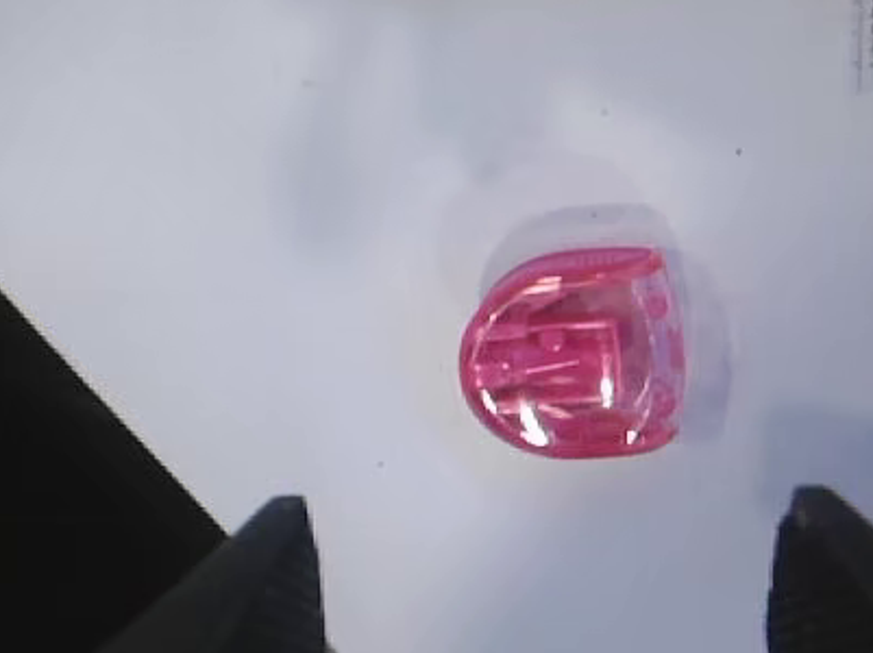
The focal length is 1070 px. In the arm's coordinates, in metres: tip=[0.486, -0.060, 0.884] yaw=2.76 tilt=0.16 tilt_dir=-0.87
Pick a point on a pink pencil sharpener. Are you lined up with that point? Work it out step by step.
Pink pencil sharpener: pixel (571, 353)
Spot straight below the gripper: (588, 302)
Offset right in the picture: about -0.003 m
Offset up in the picture: about -0.010 m
Picture right, in the arm's axes = (cos(yaw), sin(yaw)) = (cos(2.76), sin(2.76)) = (-0.928, 0.372)
Picture up, in the arm's axes = (-sin(yaw), cos(yaw)) = (-0.372, -0.928)
Move = offset right * picture right + offset up * picture up = -0.003 * (-0.928, 0.372) + (-0.010) * (-0.372, -0.928) = (0.007, 0.008) m
Goal = tip + move = (0.486, -0.060) + (0.007, 0.008) = (0.493, -0.052) m
Length of the move = sqrt(0.007^2 + 0.008^2) = 0.011 m
Lined up (within 0.02 m)? 0.011 < 0.02, so yes
